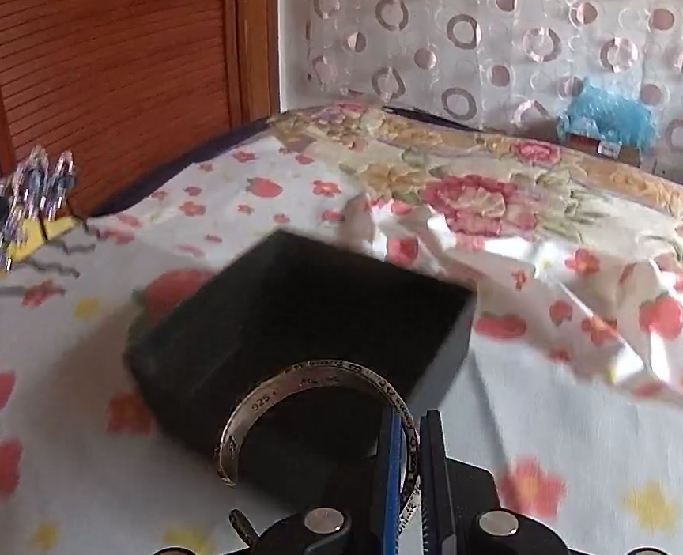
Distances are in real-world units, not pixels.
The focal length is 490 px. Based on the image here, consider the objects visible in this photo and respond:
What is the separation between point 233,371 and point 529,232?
2.560 ft

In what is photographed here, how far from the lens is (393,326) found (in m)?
0.268

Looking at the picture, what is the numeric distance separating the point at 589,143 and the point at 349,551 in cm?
184.0

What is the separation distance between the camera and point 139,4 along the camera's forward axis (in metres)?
0.896

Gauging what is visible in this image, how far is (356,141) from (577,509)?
1.157 meters

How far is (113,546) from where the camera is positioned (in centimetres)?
18.7

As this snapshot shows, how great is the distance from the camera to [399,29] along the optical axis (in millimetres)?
1891

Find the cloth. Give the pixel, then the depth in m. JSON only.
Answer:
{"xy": [611, 445], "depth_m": 0.217}

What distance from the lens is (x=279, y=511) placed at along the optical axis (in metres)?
0.205

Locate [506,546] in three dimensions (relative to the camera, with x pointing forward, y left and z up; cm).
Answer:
(6.8, -2.6, -4.4)

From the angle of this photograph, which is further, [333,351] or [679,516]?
[333,351]

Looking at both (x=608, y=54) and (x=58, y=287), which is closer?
(x=58, y=287)

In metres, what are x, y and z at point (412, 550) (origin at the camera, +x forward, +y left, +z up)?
(0.183, -0.027, -0.116)

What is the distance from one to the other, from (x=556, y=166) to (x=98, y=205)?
3.624 ft

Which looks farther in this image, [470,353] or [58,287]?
[58,287]

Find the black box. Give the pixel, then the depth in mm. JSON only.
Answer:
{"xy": [303, 326], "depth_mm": 299}

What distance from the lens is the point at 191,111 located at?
1167mm

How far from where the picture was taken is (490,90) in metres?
1.856

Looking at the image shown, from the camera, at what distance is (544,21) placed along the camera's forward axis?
62.70 inches

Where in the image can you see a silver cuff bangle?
[311,390]
